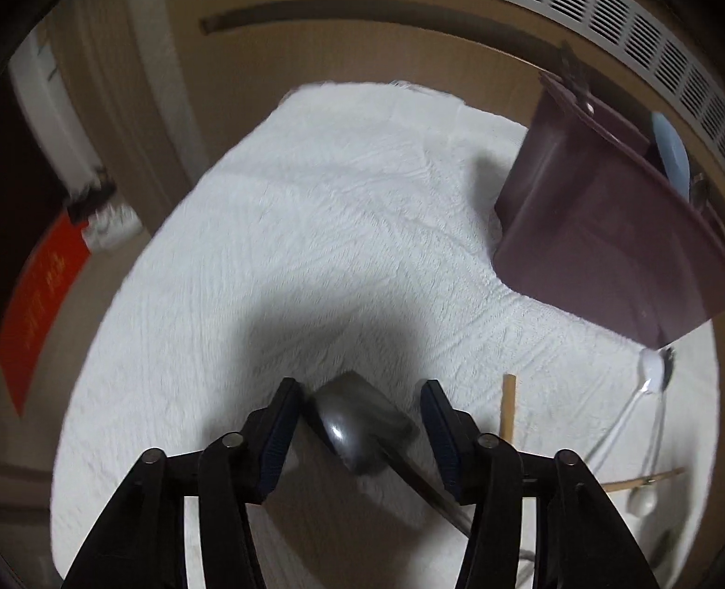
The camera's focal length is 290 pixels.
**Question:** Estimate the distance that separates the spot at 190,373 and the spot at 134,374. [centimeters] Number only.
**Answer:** 4.1

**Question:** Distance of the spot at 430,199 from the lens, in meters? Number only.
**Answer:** 0.181

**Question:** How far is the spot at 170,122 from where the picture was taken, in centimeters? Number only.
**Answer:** 30.4

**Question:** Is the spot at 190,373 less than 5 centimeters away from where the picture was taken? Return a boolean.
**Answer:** false

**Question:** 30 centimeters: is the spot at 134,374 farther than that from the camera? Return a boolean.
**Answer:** false

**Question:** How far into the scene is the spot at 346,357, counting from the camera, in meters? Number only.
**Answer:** 0.130

